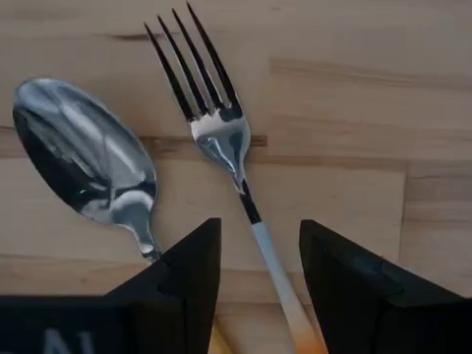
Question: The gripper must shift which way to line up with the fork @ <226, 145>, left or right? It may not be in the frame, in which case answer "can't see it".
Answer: left

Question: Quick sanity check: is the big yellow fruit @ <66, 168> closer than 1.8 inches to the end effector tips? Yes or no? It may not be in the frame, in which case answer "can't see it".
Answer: can't see it

